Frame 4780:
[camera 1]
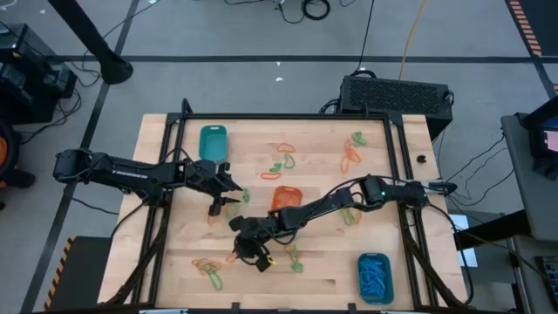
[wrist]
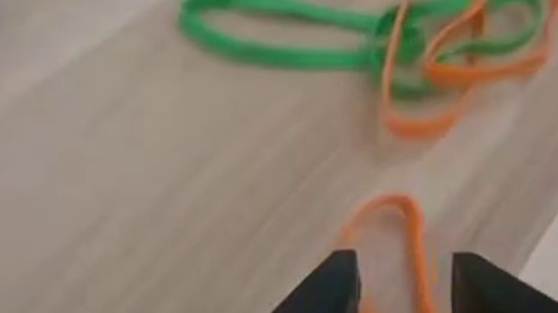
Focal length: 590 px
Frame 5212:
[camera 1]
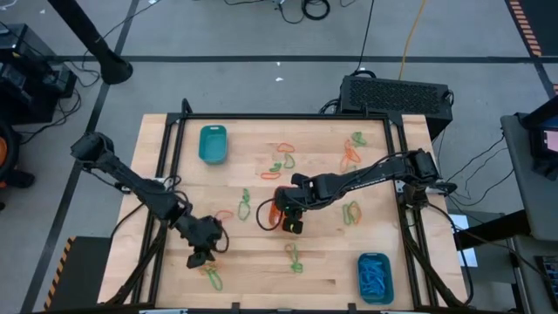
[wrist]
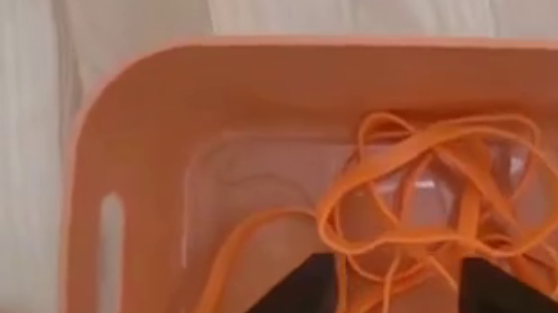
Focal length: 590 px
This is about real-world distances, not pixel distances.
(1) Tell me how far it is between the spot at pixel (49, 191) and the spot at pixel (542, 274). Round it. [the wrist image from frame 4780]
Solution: roughly 13 cm
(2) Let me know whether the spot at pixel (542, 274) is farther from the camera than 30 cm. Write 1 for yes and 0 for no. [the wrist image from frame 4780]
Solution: 0
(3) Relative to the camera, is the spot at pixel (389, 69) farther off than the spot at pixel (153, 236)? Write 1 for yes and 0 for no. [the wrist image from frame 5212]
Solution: 0
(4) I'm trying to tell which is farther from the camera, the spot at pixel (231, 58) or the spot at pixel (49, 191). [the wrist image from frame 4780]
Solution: The spot at pixel (231, 58).
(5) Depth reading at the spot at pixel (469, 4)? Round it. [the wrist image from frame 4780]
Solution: The camera is 20 cm from the spot at pixel (469, 4).
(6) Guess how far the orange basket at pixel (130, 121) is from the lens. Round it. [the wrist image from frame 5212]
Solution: 15 cm from the camera.
